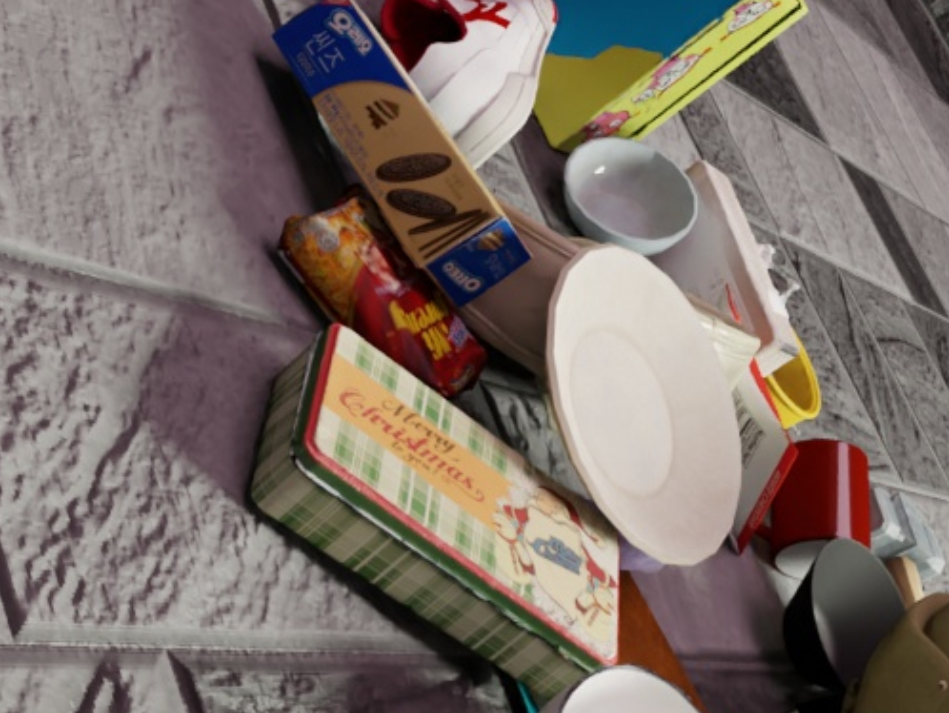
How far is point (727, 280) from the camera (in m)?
1.32
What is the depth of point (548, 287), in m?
1.05
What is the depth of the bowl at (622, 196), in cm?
133.3
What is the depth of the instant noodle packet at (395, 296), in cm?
97.7
